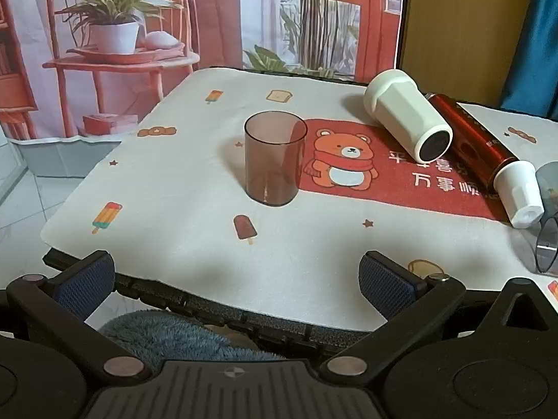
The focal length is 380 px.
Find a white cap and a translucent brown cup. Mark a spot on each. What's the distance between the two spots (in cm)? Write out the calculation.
White cap: pixel (516, 183), depth ≈ 37.8 cm
Translucent brown cup: pixel (273, 135), depth ≈ 42.5 cm
Offset across the image ≈ 31.1 cm
Depth offset = 42.5 - 37.8 = 4.7 cm
Total distance = sqrt(offset across the image^2 + depth offset^2) = sqrt(31.1^2 + 4.7^2) = 31.5 cm
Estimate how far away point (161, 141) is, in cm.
55.5
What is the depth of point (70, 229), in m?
0.41
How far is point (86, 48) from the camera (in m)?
0.93
